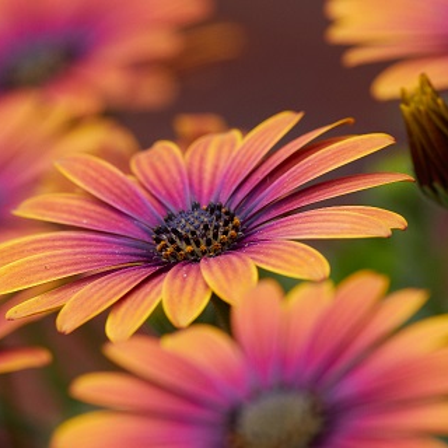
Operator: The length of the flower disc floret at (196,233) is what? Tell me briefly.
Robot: Maybe 1.3 centimetres.
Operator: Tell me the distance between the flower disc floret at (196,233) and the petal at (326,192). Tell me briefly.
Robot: Best guess: 2.3 centimetres.
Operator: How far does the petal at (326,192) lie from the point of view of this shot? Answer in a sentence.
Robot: The camera is 25.4 centimetres from the petal at (326,192).
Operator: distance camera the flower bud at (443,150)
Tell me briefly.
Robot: About 26.5 centimetres from the camera.
